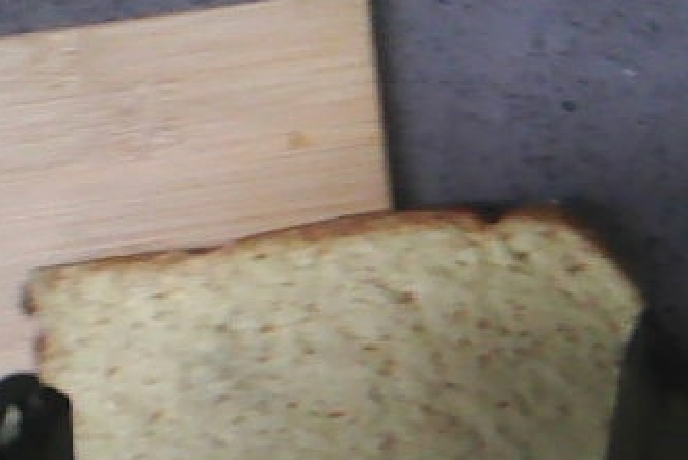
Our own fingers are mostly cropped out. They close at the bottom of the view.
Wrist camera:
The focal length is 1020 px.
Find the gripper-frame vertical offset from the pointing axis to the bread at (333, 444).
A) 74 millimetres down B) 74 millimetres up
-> A
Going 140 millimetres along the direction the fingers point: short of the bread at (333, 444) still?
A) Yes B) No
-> B
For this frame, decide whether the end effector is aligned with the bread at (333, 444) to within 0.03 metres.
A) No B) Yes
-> A
